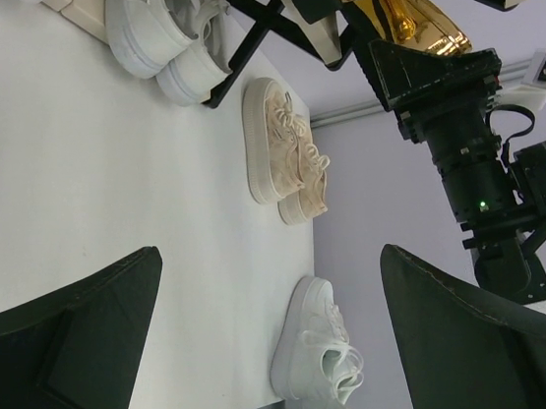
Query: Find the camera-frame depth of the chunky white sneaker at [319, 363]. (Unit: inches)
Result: Looks like 25.7 inches.
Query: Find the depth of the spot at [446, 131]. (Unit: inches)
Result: Looks like 15.1 inches.
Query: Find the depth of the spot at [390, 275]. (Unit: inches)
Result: Looks like 5.4 inches.
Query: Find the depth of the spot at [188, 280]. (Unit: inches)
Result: Looks like 20.5 inches.
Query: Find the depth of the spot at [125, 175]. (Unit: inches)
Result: Looks like 17.6 inches.
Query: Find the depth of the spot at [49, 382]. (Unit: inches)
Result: Looks like 3.0 inches.
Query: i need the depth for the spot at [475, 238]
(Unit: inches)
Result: The depth is 14.9 inches.
